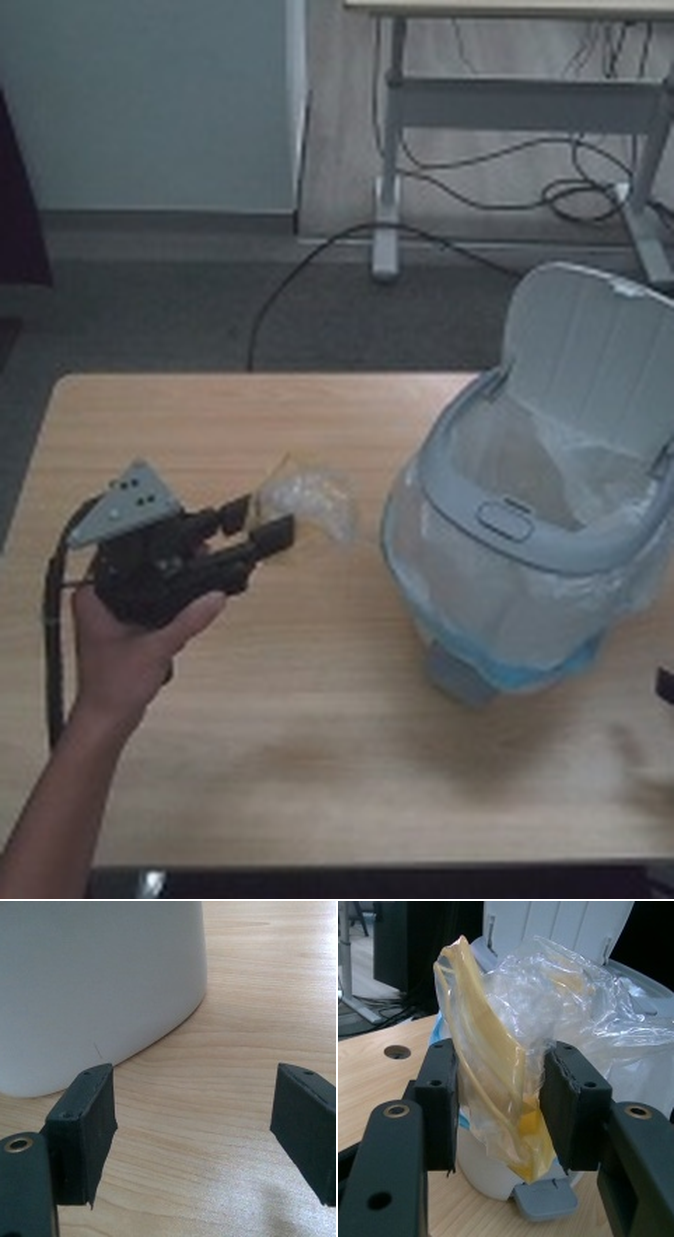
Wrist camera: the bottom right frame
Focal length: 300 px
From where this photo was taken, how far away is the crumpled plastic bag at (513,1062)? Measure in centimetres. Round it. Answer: Estimated at 10 cm.
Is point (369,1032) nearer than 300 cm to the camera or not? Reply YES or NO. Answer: YES
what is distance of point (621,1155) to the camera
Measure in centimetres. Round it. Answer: That's 7 cm.
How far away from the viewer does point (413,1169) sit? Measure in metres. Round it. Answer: 0.06 m, roughly.
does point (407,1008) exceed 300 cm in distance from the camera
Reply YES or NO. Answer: NO
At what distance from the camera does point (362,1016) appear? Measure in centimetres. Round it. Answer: Approximately 186 cm.
